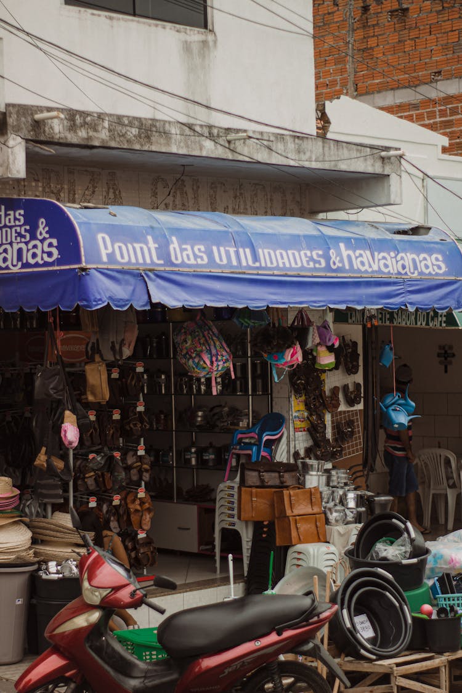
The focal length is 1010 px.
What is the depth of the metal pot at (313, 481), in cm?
1031.2
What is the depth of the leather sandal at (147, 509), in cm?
1005.5
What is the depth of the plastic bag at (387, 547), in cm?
810.9
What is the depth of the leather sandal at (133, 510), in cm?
1000.8
